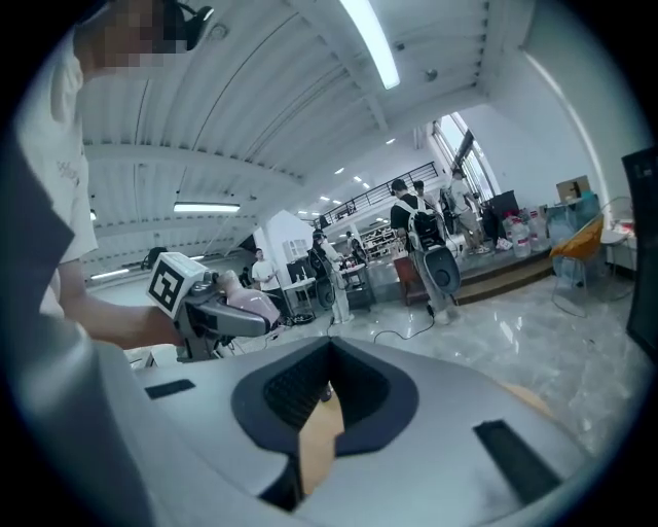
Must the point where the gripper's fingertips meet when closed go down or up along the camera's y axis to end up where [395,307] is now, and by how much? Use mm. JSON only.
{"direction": "down", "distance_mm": 767}

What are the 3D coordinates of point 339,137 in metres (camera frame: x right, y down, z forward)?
(0.169, -1.952, 2.177)

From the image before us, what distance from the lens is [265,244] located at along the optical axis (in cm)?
432.2

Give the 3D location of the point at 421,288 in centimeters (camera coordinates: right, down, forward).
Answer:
(144.7, 52.0, 220.7)

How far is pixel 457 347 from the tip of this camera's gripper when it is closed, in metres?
1.585

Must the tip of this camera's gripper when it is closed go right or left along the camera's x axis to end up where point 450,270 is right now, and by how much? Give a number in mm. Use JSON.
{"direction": "right", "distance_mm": 1242}

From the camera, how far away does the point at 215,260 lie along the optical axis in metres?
4.566

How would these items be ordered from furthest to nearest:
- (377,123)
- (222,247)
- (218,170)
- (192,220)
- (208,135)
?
(222,247), (192,220), (377,123), (218,170), (208,135)

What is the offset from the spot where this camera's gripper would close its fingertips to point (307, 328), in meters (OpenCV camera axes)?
(-0.392, 1.292, 2.565)

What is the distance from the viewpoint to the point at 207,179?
1912mm

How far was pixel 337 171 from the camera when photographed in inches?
108.43

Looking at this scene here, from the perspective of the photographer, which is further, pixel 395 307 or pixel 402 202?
pixel 395 307

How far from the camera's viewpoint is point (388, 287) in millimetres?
2637

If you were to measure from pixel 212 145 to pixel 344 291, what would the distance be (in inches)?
112.04

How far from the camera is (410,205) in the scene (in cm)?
150.2

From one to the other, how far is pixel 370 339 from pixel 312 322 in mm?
1510

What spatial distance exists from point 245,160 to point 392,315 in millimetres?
3179

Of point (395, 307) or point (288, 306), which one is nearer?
point (395, 307)

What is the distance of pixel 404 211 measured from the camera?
1528 mm

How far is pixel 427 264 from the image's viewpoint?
142.5 cm

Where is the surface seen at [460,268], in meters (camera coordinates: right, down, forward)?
(2.087, 0.196, 2.032)

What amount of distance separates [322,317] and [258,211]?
3078mm

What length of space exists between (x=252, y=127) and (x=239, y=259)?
4649 mm

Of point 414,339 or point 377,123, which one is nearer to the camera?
point 414,339

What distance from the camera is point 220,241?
4.372m

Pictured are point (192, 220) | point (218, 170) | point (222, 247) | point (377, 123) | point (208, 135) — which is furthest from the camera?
point (222, 247)

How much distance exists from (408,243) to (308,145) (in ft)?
6.912
